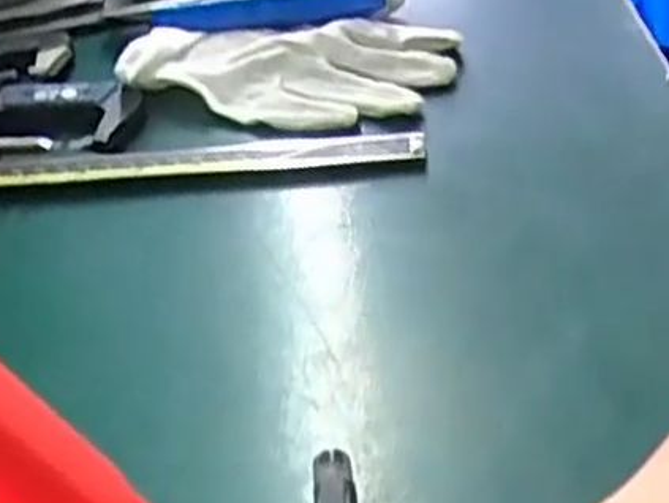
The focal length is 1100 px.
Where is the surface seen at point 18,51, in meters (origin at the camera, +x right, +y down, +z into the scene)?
(-0.154, -0.098, 0.531)

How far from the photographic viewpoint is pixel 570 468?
0.343 metres

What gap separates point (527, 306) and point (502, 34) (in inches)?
6.45

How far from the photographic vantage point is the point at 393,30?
512 millimetres

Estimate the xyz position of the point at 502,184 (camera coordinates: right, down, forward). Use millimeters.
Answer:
(68, -27, 446)

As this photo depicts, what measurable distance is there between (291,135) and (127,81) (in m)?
0.086

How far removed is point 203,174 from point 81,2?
0.184 m

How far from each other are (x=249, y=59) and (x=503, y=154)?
12.6 centimetres

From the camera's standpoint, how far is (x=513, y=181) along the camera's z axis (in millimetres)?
448

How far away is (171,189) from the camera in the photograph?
455 millimetres

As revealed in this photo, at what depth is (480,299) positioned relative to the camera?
399 mm

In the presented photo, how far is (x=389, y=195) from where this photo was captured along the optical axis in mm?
440

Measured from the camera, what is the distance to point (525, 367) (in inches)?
14.67

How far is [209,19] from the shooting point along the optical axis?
21.02 inches

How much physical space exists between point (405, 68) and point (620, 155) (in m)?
0.106

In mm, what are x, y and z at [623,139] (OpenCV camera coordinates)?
(118, -46, 449)

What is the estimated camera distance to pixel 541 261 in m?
0.412
